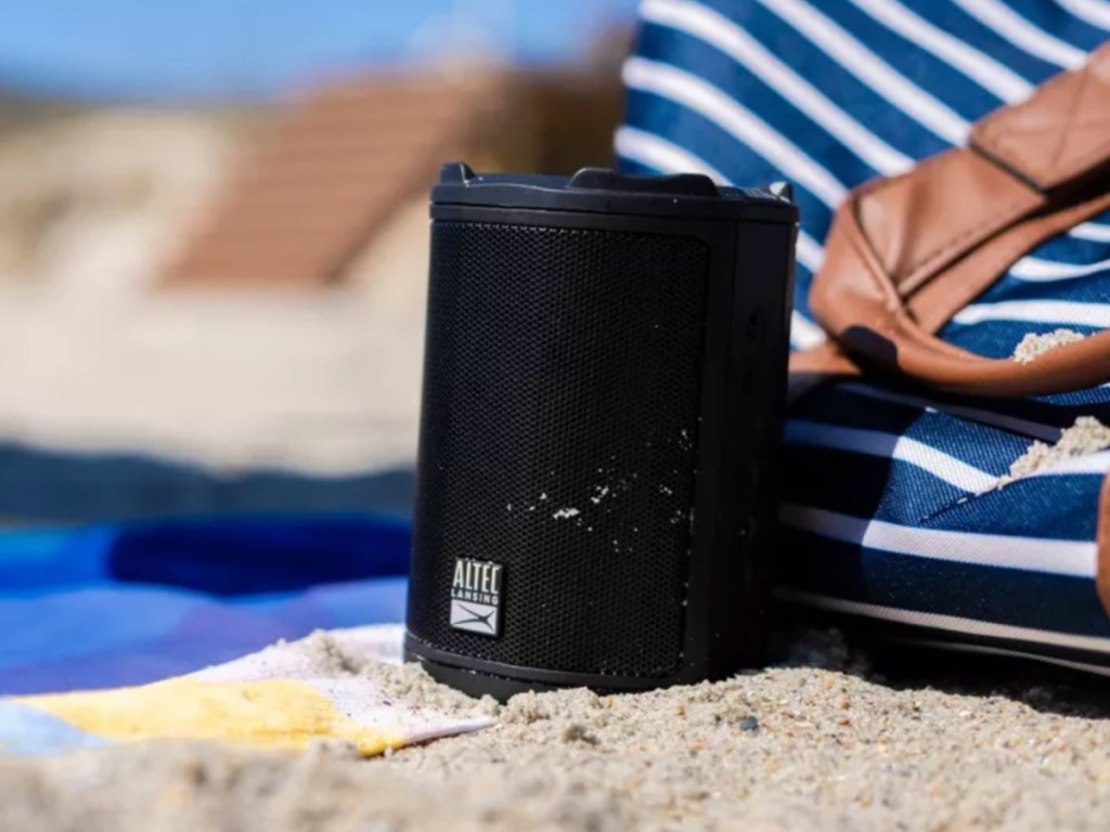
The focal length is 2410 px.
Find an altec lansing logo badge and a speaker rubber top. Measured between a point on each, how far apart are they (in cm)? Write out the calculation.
Altec lansing logo badge: at (476, 597), depth ≈ 50.2 cm
Speaker rubber top: at (615, 195), depth ≈ 48.6 cm
Difference across the image ≈ 8.7 cm
Depth difference = 50.2 - 48.6 = 1.6 cm
Total distance = √(difference across the image² + depth difference²) = √(8.7² + 1.6²) = 8.8 cm
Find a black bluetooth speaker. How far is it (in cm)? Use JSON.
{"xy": [596, 430], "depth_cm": 49.0}
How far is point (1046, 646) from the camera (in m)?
0.487
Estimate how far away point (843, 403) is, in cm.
54.5
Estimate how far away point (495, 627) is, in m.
0.500
